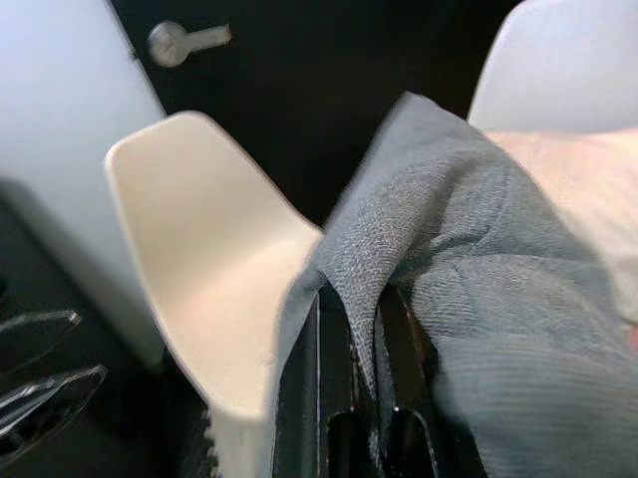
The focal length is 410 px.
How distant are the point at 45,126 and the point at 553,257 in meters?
1.002

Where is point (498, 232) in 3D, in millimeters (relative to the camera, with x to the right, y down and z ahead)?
(49, 0, 110)

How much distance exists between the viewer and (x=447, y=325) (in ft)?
0.296

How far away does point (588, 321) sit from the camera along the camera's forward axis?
9.2 centimetres

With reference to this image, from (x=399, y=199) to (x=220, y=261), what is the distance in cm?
78.4

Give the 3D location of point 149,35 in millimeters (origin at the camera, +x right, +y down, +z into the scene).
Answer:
(-310, -366, 752)

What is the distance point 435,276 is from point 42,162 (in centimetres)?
103.0

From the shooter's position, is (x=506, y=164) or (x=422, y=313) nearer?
(x=422, y=313)

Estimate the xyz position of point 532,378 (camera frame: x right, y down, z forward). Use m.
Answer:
(0.036, 0.025, 0.069)

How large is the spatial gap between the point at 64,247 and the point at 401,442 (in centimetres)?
114.1

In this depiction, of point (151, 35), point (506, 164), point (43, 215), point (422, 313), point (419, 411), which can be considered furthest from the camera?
point (43, 215)

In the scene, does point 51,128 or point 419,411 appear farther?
point 51,128

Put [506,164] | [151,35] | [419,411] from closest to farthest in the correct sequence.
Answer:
[419,411] < [506,164] < [151,35]

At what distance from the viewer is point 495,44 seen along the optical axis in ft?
2.625

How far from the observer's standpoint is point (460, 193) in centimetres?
11.7

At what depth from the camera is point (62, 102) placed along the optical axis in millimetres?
832

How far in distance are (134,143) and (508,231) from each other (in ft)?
2.585

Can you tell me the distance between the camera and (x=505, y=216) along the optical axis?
0.366 feet

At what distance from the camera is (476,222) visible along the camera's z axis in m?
0.111

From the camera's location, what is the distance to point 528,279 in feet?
0.329

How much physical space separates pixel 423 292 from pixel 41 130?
3.269 feet

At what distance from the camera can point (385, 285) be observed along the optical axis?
0.294 feet

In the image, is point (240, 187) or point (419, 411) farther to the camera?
point (240, 187)
